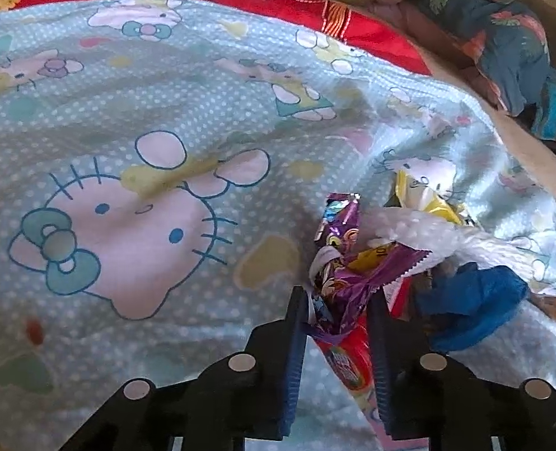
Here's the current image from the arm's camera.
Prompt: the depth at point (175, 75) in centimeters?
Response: ~24.3 centimetres

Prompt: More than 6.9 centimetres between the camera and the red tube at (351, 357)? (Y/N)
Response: Y

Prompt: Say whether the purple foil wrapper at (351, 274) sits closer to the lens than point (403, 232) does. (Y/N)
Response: Y

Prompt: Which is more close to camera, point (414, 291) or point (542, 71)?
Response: point (414, 291)

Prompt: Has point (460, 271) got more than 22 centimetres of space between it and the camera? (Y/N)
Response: N

